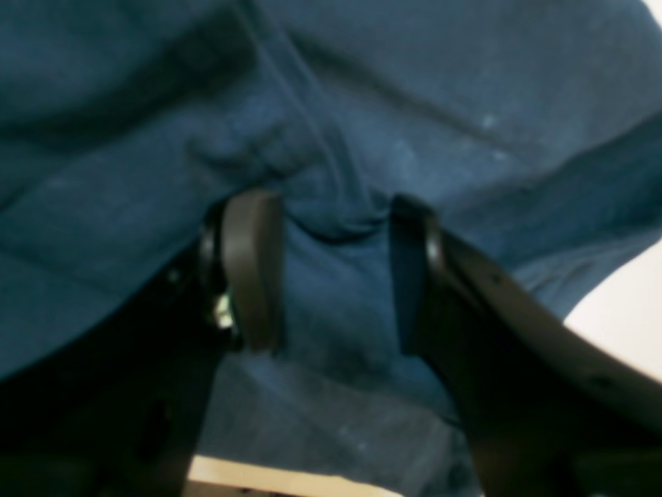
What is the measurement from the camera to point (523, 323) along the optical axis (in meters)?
0.065

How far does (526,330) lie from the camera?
63 millimetres

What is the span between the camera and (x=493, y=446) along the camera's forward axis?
0.241 feet

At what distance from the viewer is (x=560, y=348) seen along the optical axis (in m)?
0.059
